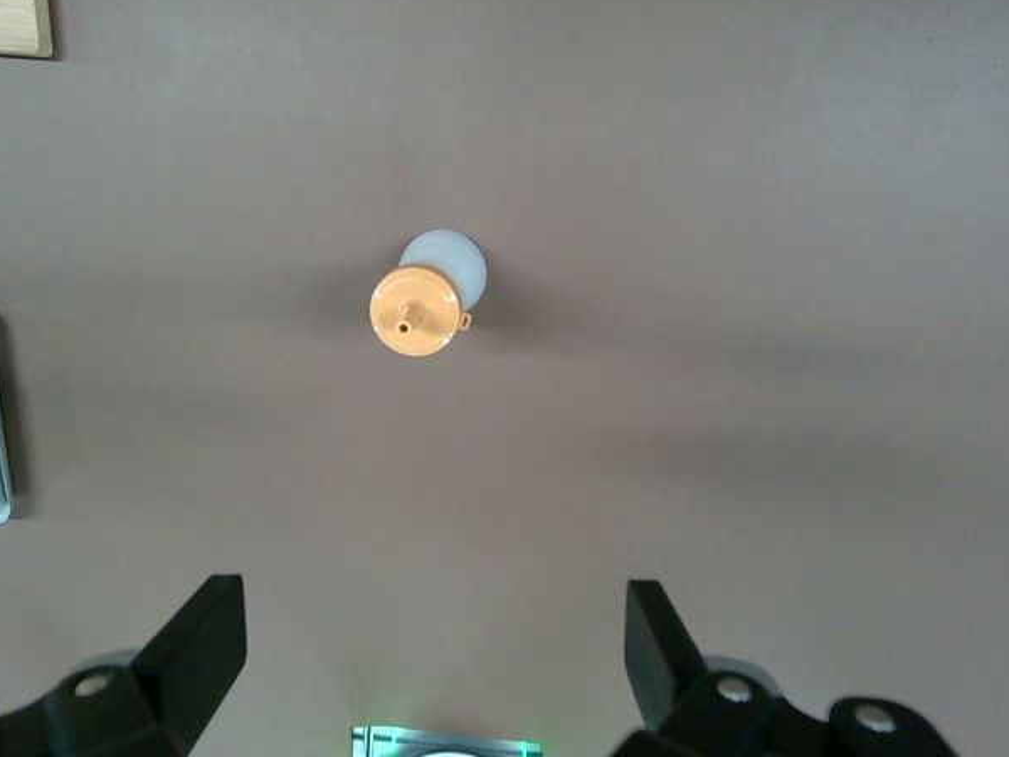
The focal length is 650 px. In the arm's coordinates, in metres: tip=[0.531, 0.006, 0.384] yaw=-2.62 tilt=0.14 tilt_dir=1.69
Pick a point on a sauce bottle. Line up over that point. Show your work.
Sauce bottle: at (426, 301)
Where the gripper would land: (491, 314)
Error right in the picture ≈ -0.032 m
Error up in the picture ≈ 0.037 m
Picture right, in the arm's axes = (cos(yaw), sin(yaw)) = (cos(-2.62), sin(-2.62)) = (-0.867, -0.498)
Picture up, in the arm's axes = (-sin(yaw), cos(yaw)) = (0.498, -0.867)
Move = error right × picture right + error up × picture up = -0.032 × (-0.867, -0.498) + 0.037 × (0.498, -0.867) = (0.046, -0.016) m
New position = tip + move = (0.531, 0.006) + (0.046, -0.016) = (0.577, -0.010) m
Length of the move = √(0.046² + (-0.016)²) = 0.049 m
Lined up before the move (within 0.02 m)? 0.049 ≥ 0.02, so no
